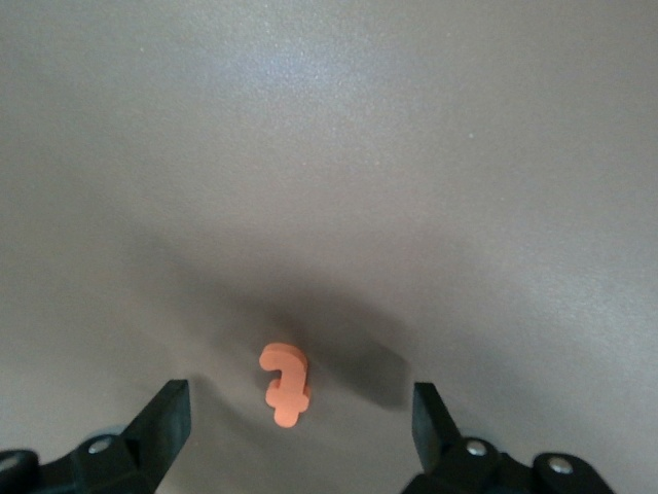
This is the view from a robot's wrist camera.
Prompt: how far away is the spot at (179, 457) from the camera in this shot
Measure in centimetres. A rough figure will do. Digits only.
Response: 16

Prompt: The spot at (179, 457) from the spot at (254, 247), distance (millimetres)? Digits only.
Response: 94

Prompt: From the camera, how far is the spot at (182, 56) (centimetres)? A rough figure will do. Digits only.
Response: 14

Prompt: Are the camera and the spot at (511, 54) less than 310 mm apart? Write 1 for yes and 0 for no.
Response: 1

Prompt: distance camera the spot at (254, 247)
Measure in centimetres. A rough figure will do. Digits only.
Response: 15

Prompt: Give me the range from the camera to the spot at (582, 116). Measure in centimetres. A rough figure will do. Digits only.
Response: 14

